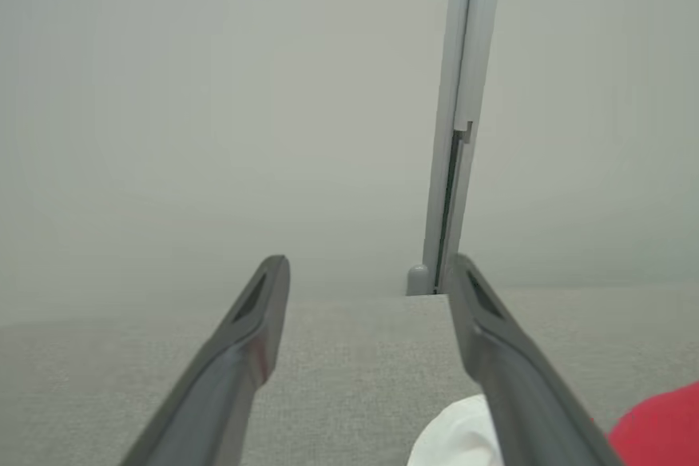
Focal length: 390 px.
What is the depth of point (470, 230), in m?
0.707
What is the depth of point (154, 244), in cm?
65.5
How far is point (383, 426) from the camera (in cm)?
25.2
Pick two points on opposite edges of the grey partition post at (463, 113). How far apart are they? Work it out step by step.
True size ≈ 6.7 cm
Edges: (437, 110), (479, 116)
Apparent size = √((479 − 437)² + (116 − 110)²) = 42 px
